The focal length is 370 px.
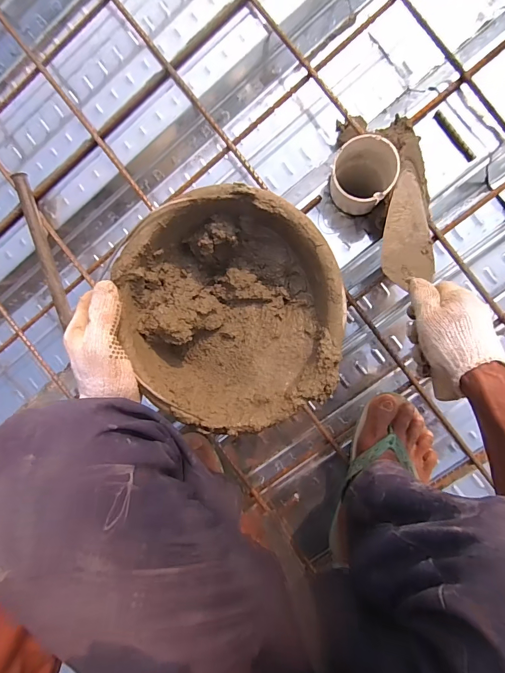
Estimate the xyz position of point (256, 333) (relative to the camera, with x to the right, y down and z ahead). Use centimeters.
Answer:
(0.5, -0.4, 44.4)

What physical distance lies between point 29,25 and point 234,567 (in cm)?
84.0

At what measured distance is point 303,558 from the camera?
1.897ft

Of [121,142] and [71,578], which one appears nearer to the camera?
[71,578]

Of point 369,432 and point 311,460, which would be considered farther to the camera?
point 311,460

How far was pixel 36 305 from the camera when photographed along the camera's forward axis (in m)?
0.653

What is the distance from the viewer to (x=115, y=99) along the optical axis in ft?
1.829

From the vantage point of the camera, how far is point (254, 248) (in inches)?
17.51

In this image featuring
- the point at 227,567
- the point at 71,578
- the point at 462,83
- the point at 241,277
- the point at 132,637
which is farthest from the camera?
the point at 462,83

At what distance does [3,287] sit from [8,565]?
0.536 meters

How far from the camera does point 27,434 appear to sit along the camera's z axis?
0.731 feet

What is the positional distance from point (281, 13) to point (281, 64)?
58 mm

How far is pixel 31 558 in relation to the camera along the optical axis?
196 mm

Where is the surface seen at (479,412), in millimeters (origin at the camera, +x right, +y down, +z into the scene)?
(225, 76, 363)

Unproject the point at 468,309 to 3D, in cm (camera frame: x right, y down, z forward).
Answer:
(23.2, -2.9, 39.4)

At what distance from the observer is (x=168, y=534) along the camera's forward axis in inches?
9.74

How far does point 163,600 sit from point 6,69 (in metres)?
0.800

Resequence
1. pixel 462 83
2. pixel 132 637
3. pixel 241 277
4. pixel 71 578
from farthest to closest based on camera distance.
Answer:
pixel 462 83
pixel 241 277
pixel 132 637
pixel 71 578

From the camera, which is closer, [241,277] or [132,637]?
[132,637]

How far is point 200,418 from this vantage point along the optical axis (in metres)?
0.389

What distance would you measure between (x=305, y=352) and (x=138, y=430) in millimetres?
221

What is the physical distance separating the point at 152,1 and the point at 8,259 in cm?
46.9

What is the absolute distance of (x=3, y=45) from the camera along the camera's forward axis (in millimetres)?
595
